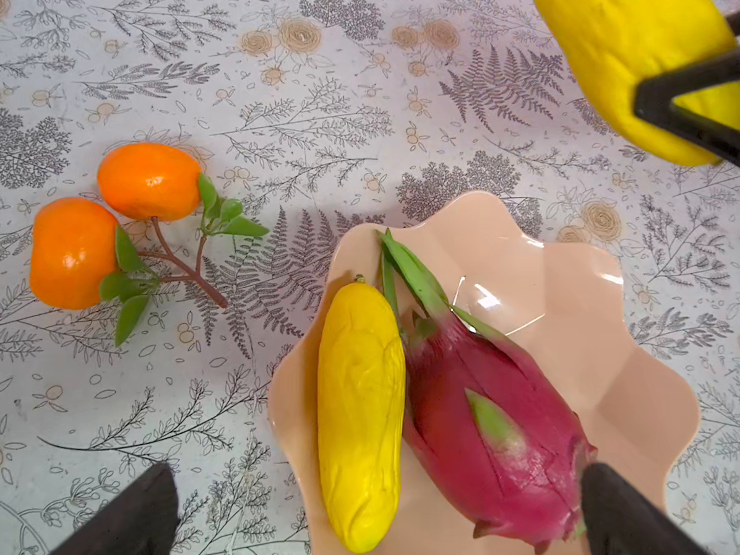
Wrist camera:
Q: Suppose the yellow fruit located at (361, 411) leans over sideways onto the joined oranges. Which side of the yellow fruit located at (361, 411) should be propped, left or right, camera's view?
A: left
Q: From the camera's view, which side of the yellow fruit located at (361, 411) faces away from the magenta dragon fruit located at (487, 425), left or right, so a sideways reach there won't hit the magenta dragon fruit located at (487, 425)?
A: left
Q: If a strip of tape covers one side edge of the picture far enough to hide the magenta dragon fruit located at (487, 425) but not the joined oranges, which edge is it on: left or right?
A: right
